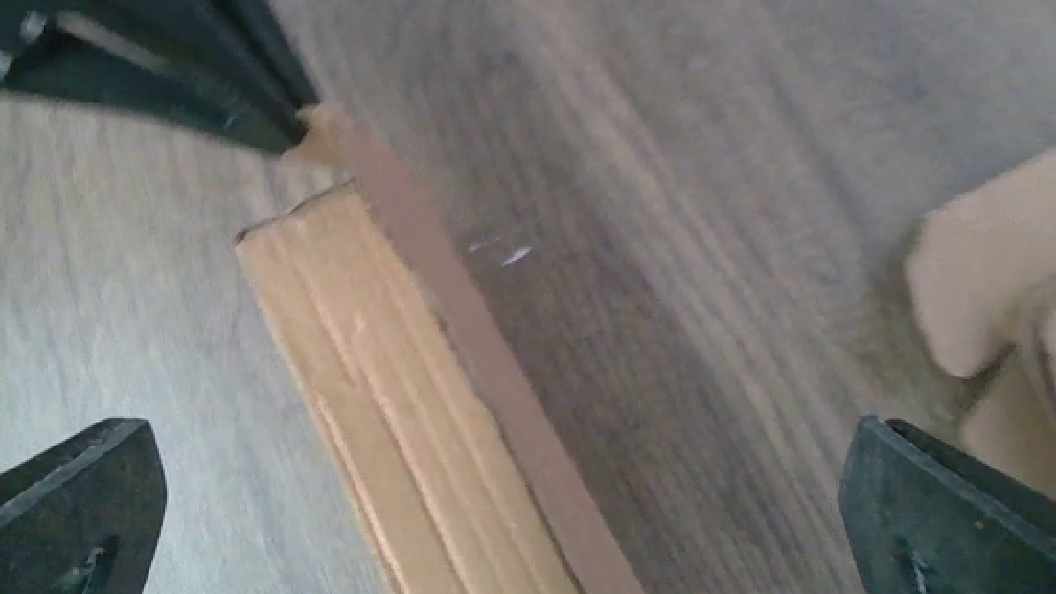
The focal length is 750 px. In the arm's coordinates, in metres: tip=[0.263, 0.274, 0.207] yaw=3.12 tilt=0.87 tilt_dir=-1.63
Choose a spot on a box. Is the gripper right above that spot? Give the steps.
Box: pixel (497, 548)
Spot straight below the gripper: (484, 498)
Error right in the image ≈ 0.003 m
Error up in the image ≈ -0.011 m
Image right, in the arm's axes = (cos(yaw), sin(yaw)) = (cos(3.12), sin(3.12)) = (-1.000, 0.022)
Image up, in the arm's axes = (-sin(yaw), cos(yaw)) = (-0.022, -1.000)
Move = error right · image right + error up · image up = 0.003 · (-1.000, 0.022) + (-0.011) · (-0.022, -1.000) = (-0.003, 0.011) m
New position = tip + move = (0.263, 0.274) + (-0.003, 0.011) = (0.260, 0.285) m
Length of the move = √((-0.003)² + 0.011²) = 0.011 m
Lined up (within 0.02 m)? 0.011 < 0.02, so yes
